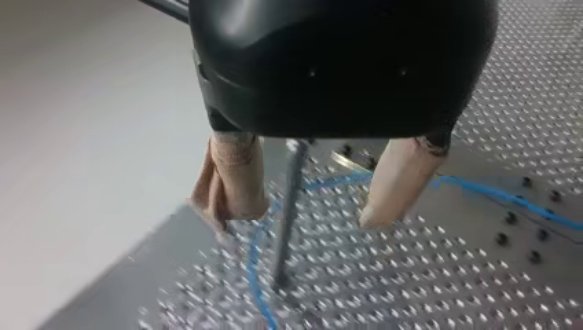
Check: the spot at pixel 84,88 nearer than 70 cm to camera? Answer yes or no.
yes
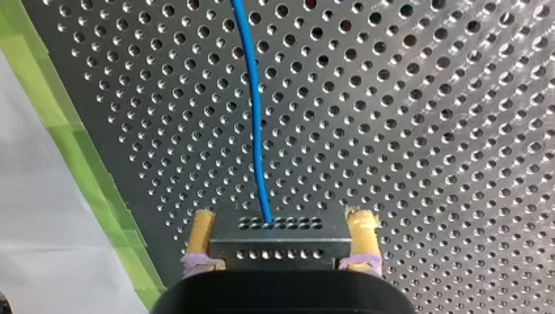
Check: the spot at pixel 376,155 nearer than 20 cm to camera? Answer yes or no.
no
